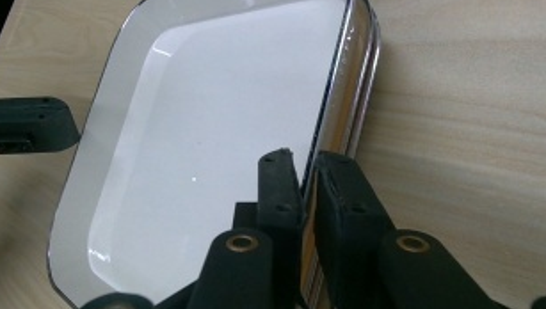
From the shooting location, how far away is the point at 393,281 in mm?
61

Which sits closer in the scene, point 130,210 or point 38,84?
point 130,210

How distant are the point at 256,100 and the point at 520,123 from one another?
0.10 metres

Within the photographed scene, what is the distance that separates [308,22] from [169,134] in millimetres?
88

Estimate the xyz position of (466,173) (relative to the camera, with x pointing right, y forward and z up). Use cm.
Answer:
(6.2, 12.4, -0.6)

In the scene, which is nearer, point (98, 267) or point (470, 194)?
point (470, 194)

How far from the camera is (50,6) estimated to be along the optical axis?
336mm

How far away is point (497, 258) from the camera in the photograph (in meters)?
0.11

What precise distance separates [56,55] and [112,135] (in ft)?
0.46

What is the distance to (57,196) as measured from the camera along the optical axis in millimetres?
248

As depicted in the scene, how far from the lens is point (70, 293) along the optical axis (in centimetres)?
18.3

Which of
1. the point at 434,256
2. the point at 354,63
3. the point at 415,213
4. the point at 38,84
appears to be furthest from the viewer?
the point at 38,84

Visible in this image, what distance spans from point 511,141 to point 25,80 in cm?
35.3

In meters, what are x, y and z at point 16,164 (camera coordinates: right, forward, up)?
(-0.195, 0.289, -0.007)

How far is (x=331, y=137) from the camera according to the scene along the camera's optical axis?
0.352 ft

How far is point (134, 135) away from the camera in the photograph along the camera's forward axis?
21.4 centimetres

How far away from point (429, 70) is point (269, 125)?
0.06 meters

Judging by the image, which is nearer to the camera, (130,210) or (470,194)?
(470,194)

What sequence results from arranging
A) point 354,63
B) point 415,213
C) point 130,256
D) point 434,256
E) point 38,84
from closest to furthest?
1. point 434,256
2. point 354,63
3. point 415,213
4. point 130,256
5. point 38,84

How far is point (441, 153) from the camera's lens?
12.9cm

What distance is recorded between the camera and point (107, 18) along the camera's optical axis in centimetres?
27.7

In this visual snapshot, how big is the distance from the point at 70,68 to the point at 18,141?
12.1cm

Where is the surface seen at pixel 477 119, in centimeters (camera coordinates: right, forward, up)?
(6.7, 12.6, 1.1)
